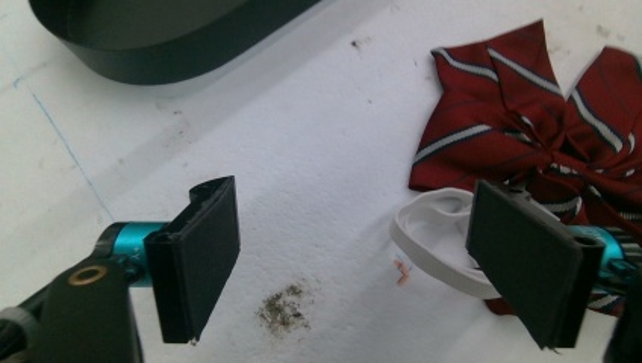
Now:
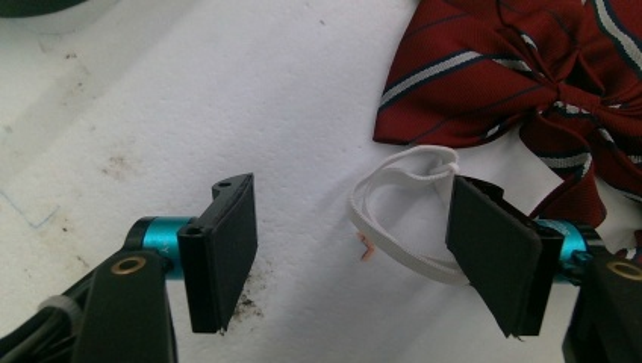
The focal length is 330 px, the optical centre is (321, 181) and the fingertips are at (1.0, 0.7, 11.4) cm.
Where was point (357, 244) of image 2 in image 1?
[394, 270]
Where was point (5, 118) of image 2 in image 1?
[119, 153]
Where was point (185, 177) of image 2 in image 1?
[254, 207]
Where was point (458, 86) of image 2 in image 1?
[475, 149]
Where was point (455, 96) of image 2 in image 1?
[473, 156]
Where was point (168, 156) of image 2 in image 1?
[242, 190]
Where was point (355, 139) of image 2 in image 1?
[393, 187]
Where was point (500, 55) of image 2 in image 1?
[506, 129]
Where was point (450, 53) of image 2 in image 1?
[468, 125]
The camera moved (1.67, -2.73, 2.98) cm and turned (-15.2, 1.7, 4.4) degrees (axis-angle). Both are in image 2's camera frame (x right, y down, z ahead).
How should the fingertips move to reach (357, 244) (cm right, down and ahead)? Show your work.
Same point in image 1: (394, 270)
Lens distortion: small
With the camera's turn undone = (394, 270) rotated by (15.2, -1.7, -4.4) degrees = (385, 175)
Parallax in y = 175 - 244 = -69 px
Pixels from centre = 175 - 181 = -6 px
Depth = (focal length * move down - pixels from centre * move ahead) / parallax = (330 * (-2.73) - (-6) * 2.98) / (-69) = (-900.9 - (-17.88)) / (-69) = -883.02 / (-69) = 12.8 cm
Right of the camera = (x - centre x) * depth / focal length = (357 - 321) * 12.8 / 330 = 1.4 cm
Down from the camera = (y - centre y) * depth / focal length = (244 - 181) * 12.8 / 330 = 2.4 cm
Offset = (right, down, depth) - fingertips = (1.4, 2.4, 12.8) - (1.0, 0.7, 11.4) = (0.4, 1.7, 1.4) cm
Would the fingertips close on that exact spot? no
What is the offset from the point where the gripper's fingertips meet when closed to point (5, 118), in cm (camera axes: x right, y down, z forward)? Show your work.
Same point in image 1: (119, 153)
Lens distortion: small
With the camera's turn undone = (119, 153) rotated by (15.2, -1.7, -4.4) degrees = (89, 77)
Parallax in x = 89 - 5 = 84 px
Pixels from centre = 89 - 321 = -232 px
Depth = (focal length * move right - pixels from centre * move ahead) / parallax = (330 * 1.67 - (-232) * 2.98) / 84 = (551.1 - (-691.36)) / 84 = 1242.46 / 84 = 14.8 cm
Right of the camera = (x - centre x) * depth / focal length = (5 - 321) * 14.8 / 330 = -14.2 cm
Down from the camera = (y - centre y) * depth / focal length = (118 - 181) * 14.8 / 330 = -2.8 cm
Offset = (right, down, depth) - fingertips = (-14.2, -2.8, 14.8) - (1.0, 0.7, 11.4) = (-15.2, -3.5, 3.4) cm
Would the fingertips close on that exact spot? no
